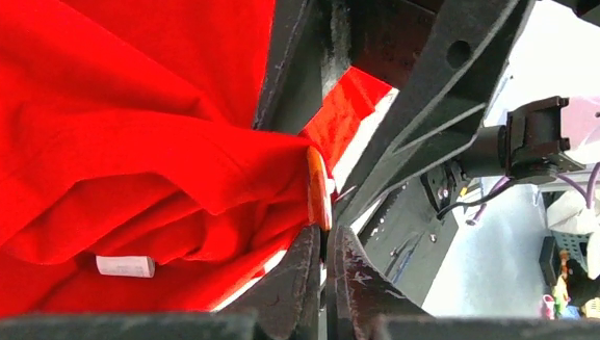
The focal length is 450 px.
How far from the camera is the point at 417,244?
476 millimetres

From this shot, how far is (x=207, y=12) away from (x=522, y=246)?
679mm

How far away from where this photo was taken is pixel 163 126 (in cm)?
16.1

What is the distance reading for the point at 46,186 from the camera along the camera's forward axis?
180 millimetres

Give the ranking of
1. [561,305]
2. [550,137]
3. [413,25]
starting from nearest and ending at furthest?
[413,25]
[550,137]
[561,305]

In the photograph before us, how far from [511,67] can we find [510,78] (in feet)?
0.077

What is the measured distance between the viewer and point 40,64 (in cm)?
18.4

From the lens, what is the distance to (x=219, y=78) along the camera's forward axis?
0.283 metres

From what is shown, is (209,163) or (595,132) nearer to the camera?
(209,163)

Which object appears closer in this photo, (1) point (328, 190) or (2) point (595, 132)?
(1) point (328, 190)

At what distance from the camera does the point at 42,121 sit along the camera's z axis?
18.3cm

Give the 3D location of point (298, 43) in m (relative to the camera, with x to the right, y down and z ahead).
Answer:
(0.000, -0.047, 0.166)

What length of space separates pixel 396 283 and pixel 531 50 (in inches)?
21.17

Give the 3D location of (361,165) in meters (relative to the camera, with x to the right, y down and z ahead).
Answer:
(0.022, -0.001, 0.157)

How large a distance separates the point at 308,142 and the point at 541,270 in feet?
2.725

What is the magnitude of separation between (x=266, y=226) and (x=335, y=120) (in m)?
0.204

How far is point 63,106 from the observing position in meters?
0.187

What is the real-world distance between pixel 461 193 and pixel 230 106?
38.2 cm

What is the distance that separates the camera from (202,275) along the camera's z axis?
218 millimetres

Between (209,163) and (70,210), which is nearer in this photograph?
(209,163)

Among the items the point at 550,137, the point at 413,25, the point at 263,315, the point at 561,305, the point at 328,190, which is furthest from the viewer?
the point at 561,305

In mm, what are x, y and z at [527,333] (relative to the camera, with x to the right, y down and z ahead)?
(16, 12, 31)

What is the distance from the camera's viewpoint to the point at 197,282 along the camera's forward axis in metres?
0.218
